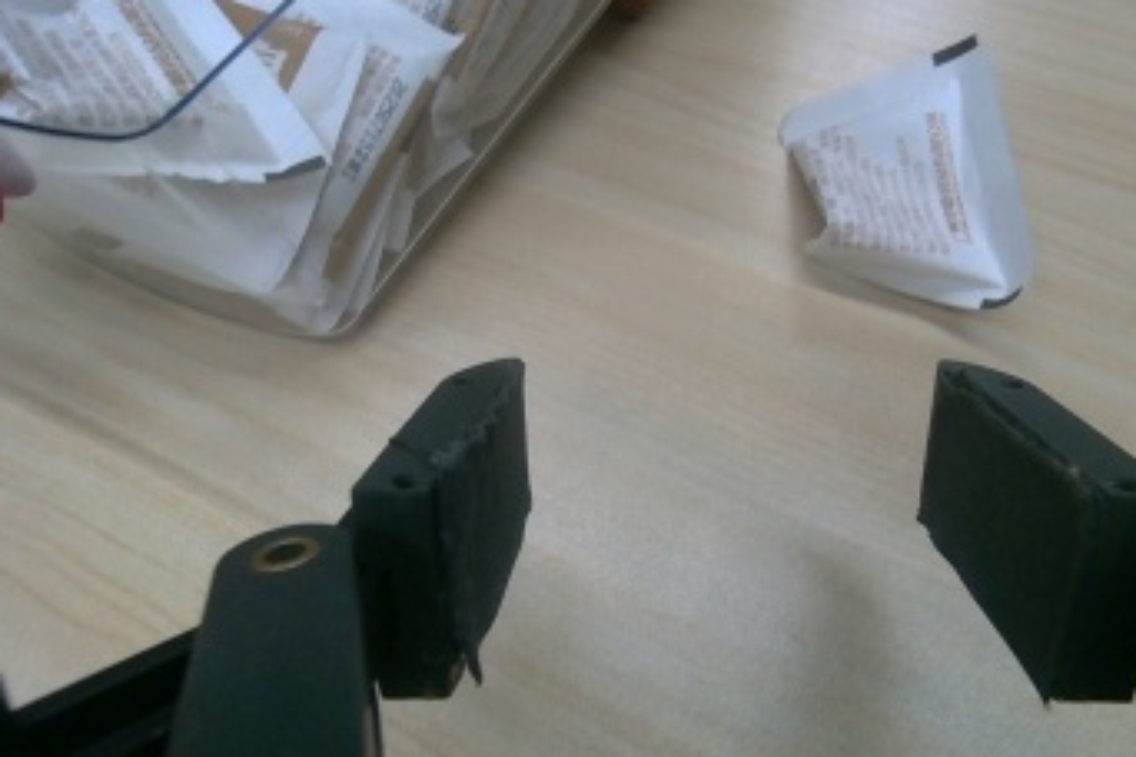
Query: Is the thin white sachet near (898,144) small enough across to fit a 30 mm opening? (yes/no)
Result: No.
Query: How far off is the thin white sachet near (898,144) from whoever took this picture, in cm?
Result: 16
